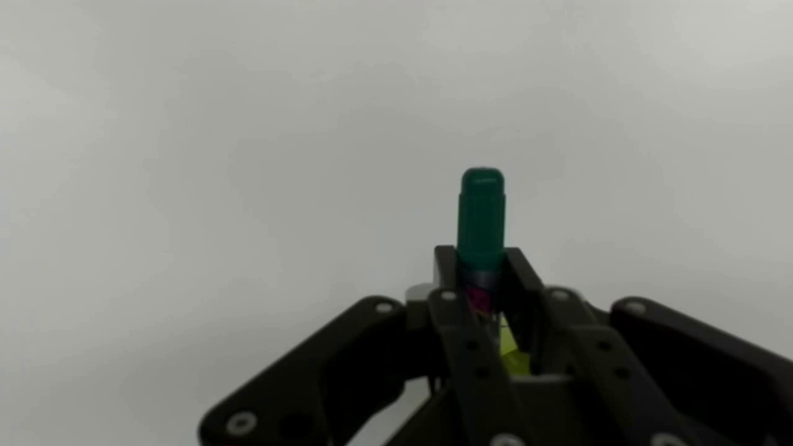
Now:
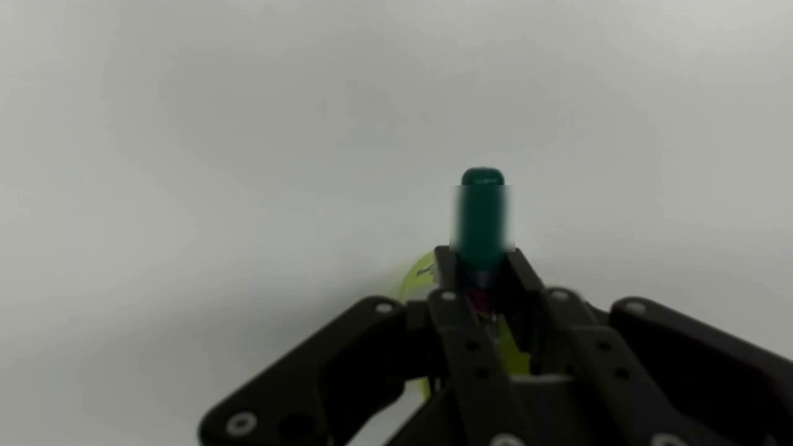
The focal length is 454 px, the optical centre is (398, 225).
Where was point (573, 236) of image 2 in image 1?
[594, 289]
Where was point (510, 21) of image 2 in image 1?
[526, 104]
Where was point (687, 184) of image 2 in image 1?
[697, 239]
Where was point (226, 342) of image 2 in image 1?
hidden
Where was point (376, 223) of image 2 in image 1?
[414, 281]
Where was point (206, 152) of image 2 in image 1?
[269, 224]
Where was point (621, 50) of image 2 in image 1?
[627, 123]
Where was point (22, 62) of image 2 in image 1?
[122, 156]
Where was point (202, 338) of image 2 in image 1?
hidden
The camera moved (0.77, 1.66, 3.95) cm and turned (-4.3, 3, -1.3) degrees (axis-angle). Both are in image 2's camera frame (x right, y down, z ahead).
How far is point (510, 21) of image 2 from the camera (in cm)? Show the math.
In image 1: (526, 104)
Lens distortion: small
Corrected for the turn = (526, 104) rotated by (4.3, -3, 1.3) degrees = (506, 71)
Shift in y = 71 - 21 = 50 px
Pixels from centre = 71 - 225 = -154 px
Depth = (focal length * move down - pixels from centre * move ahead) / shift = (454 * 1.66 - (-154) * 3.95) / 50 = (753.64 - (-608.3)) / 50 = 1361.94 / 50 = 27.2 cm
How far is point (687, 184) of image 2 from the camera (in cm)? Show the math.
In image 1: (697, 239)
Lens distortion: small
Corrected for the turn = (697, 239) rotated by (4.3, -3, 1.3) degrees = (664, 211)
Shift in y = 211 - 184 = 27 px
Pixels from centre = 211 - 225 = -14 px
Depth = (focal length * move down - pixels from centre * move ahead) / shift = (454 * 1.66 - (-14) * 3.95) / 27 = (753.64 - (-55.3)) / 27 = 808.94 / 27 = 30.0 cm
